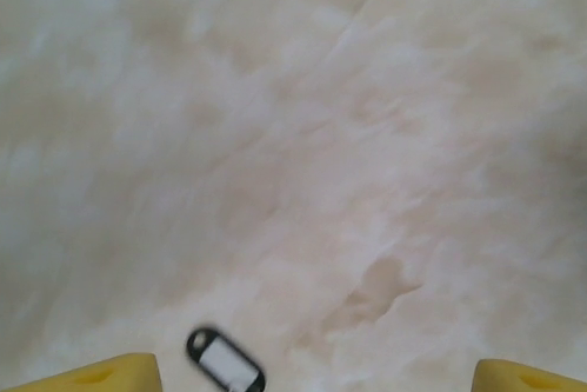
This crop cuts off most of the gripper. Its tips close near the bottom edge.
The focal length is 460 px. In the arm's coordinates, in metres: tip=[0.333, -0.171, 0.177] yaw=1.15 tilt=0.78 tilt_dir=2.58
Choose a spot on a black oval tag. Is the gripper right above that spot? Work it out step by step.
Black oval tag: pixel (227, 361)
Where the gripper would land: (273, 367)
Error right in the picture ~ -0.024 m
Error up in the picture ~ 0.002 m
Picture right, in the arm's axes = (cos(yaw), sin(yaw)) = (cos(1.15), sin(1.15)) = (0.408, 0.913)
Picture up, in the arm's axes = (-sin(yaw), cos(yaw)) = (-0.913, 0.408)
Move = error right * picture right + error up * picture up = -0.024 * (0.408, 0.913) + 0.002 * (-0.913, 0.408) = (-0.012, -0.021) m
Goal = tip + move = (0.333, -0.171) + (-0.012, -0.021) = (0.321, -0.192) m
Distance to move = sqrt((-0.012)**2 + (-0.021)**2) = 0.024 m
Lined up (within 0.02 m)? 0.024 >= 0.02, so no
